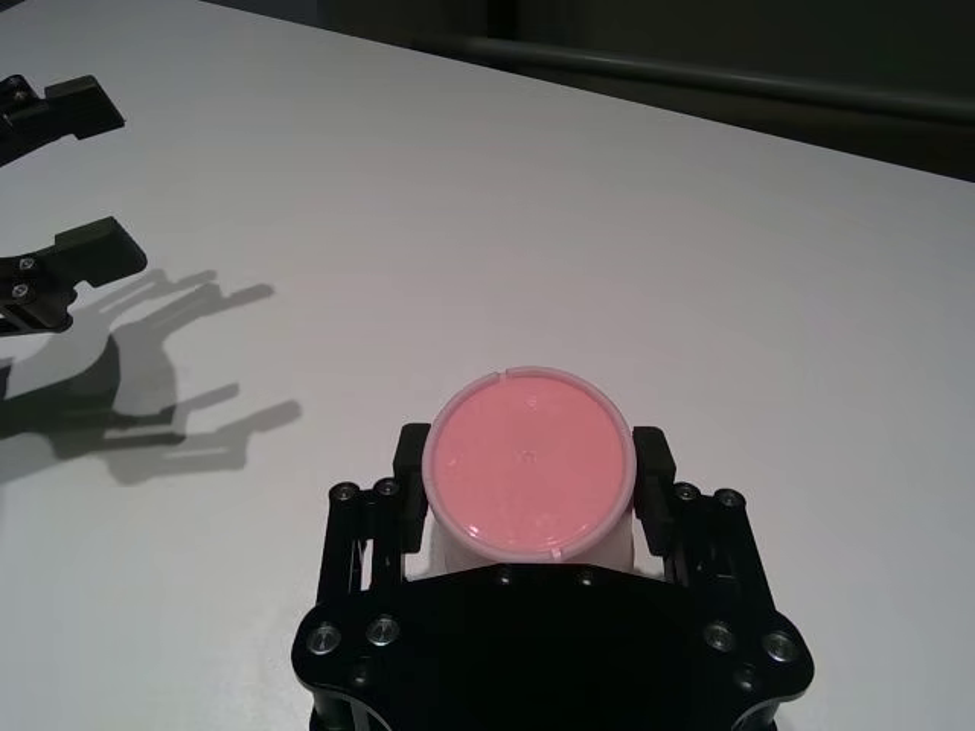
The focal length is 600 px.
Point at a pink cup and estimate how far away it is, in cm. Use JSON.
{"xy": [529, 457], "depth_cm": 15.6}
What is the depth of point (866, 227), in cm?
31.0
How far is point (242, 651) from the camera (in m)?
0.21
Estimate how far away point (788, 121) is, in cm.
75.6
